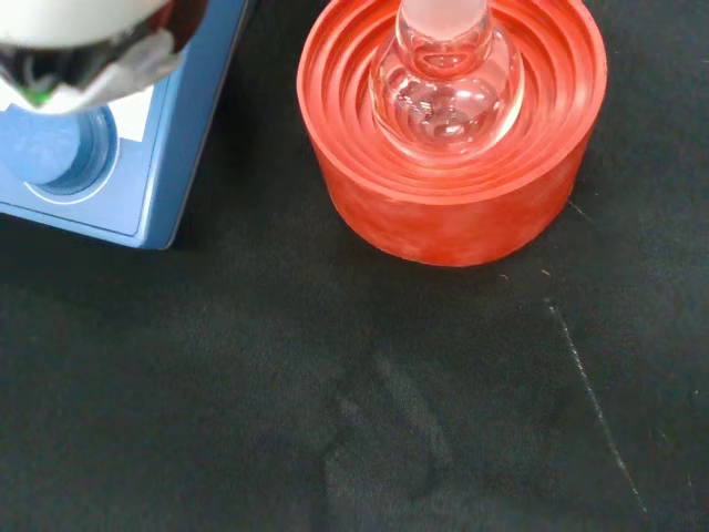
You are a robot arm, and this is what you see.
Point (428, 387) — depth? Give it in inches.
Maybe 8.7 inches.
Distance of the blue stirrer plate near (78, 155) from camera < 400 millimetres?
Yes.
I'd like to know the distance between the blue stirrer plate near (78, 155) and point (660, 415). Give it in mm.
It's about 199 millimetres.
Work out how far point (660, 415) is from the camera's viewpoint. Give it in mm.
Its depth is about 209 millimetres.
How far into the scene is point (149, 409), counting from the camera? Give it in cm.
The camera is 23.0 centimetres from point (149, 409).
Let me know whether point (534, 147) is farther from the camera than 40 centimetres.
No.
